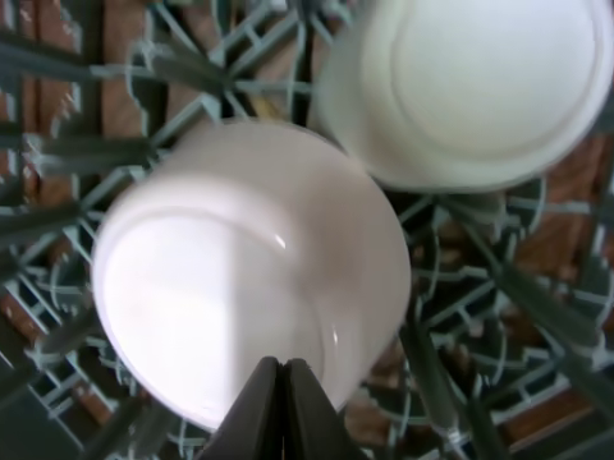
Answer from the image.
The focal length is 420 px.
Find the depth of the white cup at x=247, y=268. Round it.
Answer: 11 cm.
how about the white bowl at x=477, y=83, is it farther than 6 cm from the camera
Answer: Yes.
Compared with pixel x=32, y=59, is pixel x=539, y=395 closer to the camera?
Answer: No.
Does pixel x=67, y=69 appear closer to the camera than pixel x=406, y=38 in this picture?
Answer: No.
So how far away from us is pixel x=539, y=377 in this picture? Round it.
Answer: 21 cm.
